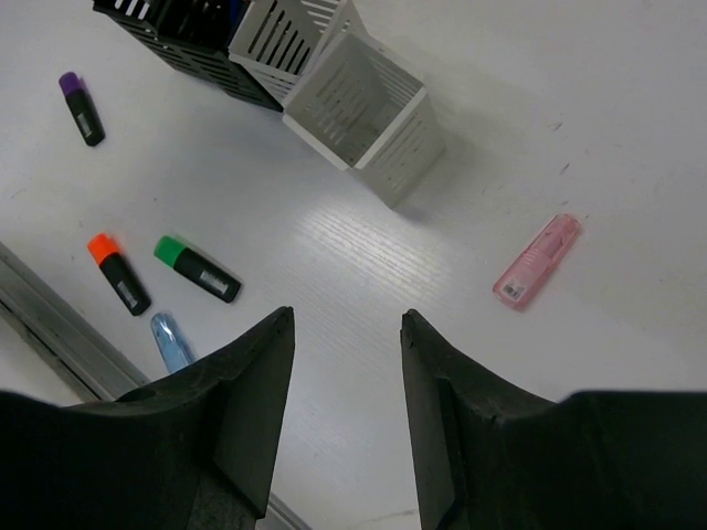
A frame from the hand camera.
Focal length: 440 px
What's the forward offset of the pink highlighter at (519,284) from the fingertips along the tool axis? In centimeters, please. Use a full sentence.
The remaining forward travel before the fingers are even with the pink highlighter at (519,284) is 12.2 centimetres.
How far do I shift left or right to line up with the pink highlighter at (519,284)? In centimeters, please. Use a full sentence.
The lateral shift required before the jaws line up with the pink highlighter at (519,284) is 12.6 centimetres to the right.
